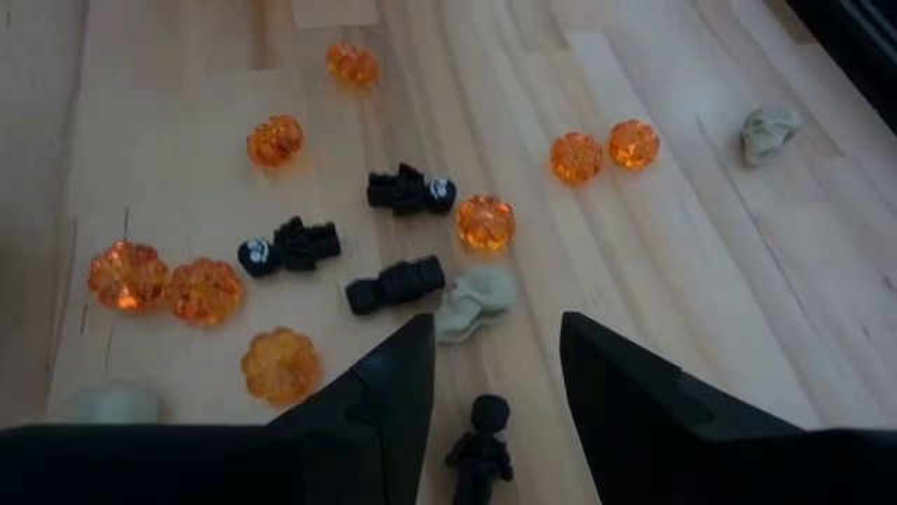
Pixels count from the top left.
Q: How far must you still advance to be level with the pale skull @ <474, 303>? Measure in millimeters. Answer in a sentence.
A: Only counting the approach direction, the pale skull @ <474, 303> is forward of the fingertip plane by 43 millimetres.
